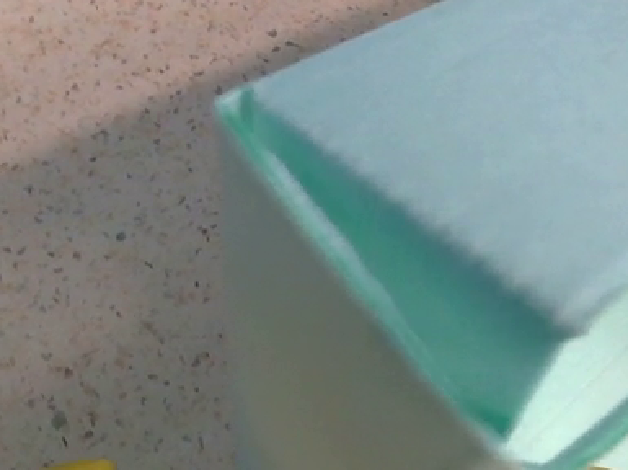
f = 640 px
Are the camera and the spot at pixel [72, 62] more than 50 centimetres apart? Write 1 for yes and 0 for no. 0
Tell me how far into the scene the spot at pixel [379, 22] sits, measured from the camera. 27.8 centimetres.
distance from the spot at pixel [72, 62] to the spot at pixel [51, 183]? 5.6 centimetres.
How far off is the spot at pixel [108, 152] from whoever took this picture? 23.2 centimetres.
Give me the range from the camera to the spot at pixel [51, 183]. 22.3 centimetres.
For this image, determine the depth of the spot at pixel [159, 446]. 18.3 centimetres.
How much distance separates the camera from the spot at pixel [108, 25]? 26.2 centimetres.
